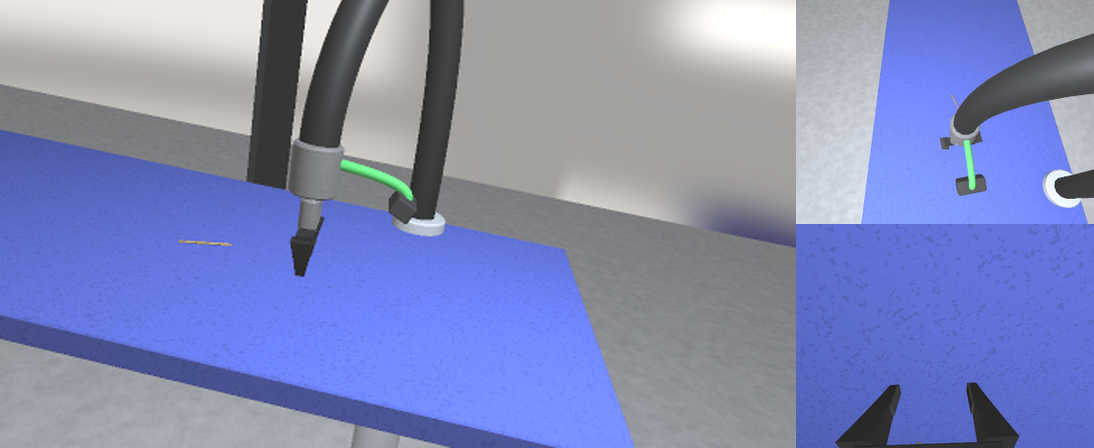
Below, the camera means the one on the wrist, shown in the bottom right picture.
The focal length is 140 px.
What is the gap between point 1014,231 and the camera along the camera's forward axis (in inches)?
3.04

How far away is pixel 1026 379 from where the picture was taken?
0.434 ft

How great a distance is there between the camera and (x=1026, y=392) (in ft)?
0.46

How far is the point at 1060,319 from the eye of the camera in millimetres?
104

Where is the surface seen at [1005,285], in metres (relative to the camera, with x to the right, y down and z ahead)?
(0.040, -0.033, 0.091)

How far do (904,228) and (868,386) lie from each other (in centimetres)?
13.1

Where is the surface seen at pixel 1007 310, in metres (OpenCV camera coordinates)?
(0.045, -0.018, 0.099)

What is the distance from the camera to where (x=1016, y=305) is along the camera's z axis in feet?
0.32

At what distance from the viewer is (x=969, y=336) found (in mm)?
108

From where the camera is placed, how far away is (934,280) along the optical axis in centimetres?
8.8

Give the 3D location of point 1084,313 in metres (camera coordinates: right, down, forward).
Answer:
(0.104, -0.016, 0.102)

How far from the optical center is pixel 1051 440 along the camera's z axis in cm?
19.0

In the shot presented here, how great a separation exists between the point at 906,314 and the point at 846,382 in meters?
0.09

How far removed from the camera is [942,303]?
95mm
